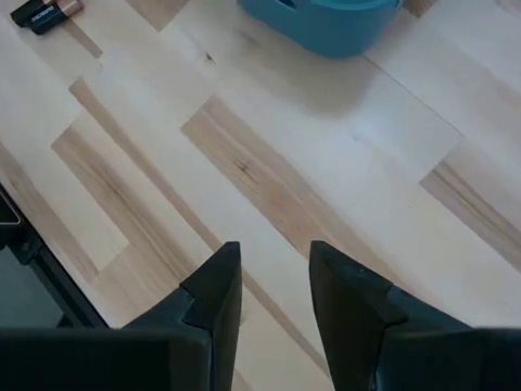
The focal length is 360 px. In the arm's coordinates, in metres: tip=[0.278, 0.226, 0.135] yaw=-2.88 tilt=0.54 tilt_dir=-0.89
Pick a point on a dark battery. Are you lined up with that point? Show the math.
Dark battery: at (47, 16)
Spot straight below the gripper: (301, 252)
Offset right in the image ~ -0.208 m
Offset up in the image ~ 0.195 m
Image right, in the arm's axes = (cos(yaw), sin(yaw)) = (cos(-2.88), sin(-2.88)) = (-0.966, -0.259)
Image up, in the arm's axes = (-sin(yaw), cos(yaw)) = (0.259, -0.966)
Move = offset right * image right + offset up * image up = -0.208 * (-0.966, -0.259) + 0.195 * (0.259, -0.966) = (0.251, -0.134) m
Target = tip + move = (0.278, 0.226) + (0.251, -0.134) = (0.529, 0.092) m
Length of the move = sqrt(0.251**2 + (-0.134)**2) = 0.285 m
Lined up (within 0.02 m)? 0.285 >= 0.02, so no
